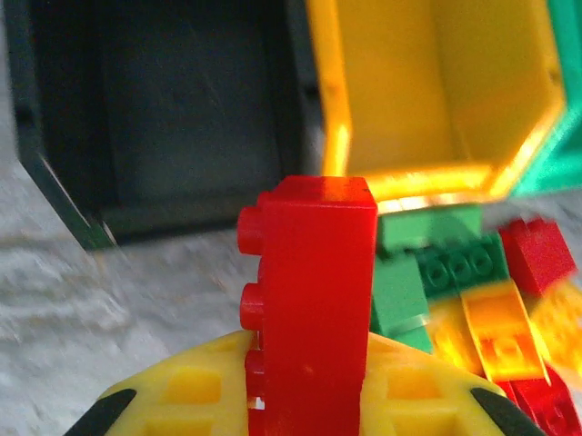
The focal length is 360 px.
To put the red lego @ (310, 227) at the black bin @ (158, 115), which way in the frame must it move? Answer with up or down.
up

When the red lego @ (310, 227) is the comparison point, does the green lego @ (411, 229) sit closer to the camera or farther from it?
farther

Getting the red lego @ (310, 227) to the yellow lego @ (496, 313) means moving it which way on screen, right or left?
right

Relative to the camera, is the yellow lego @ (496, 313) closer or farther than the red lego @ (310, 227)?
farther

